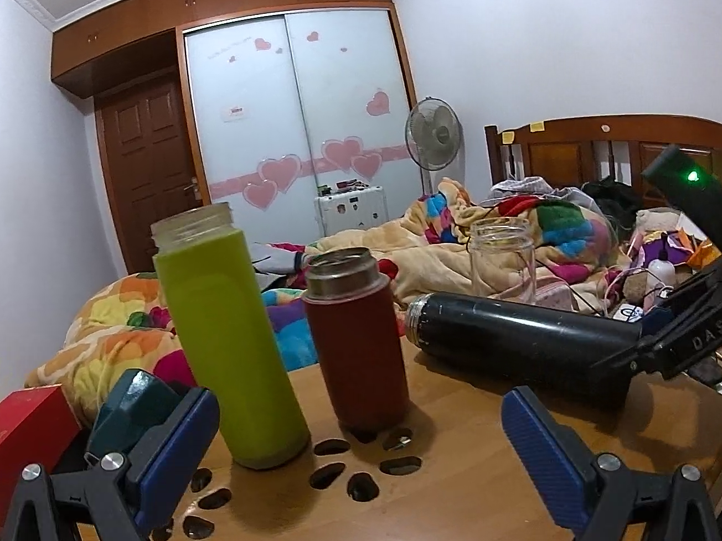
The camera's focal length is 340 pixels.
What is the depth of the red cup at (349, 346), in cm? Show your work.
Actual size: about 5.7 cm
Endpoints: (317, 353), (399, 336)
Size in pixels = sqrt((399 - 317)^2 + (353 - 336)^2) = 84 px
Distance = focal length * actual size / size in pixels = 340 * 5.7 / 84 = 23.1 cm
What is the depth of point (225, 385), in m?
0.20
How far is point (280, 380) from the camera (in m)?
0.22
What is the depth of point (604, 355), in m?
0.19
